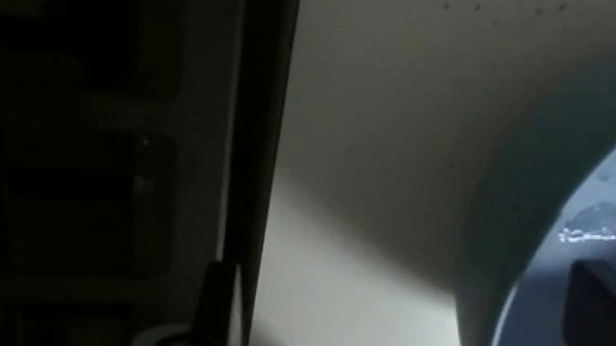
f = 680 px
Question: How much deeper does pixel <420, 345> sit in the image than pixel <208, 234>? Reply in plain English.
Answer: 79 mm.

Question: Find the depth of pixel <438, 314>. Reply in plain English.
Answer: It's 275 mm away.

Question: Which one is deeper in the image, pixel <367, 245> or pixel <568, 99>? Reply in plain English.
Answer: That's pixel <367, 245>.

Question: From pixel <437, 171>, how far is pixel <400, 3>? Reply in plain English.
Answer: They're about 63 mm apart.

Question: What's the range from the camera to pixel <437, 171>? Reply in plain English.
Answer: Somewhere near 243 mm.

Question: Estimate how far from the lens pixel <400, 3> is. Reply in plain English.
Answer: Pixel <400, 3> sits about 211 mm away.

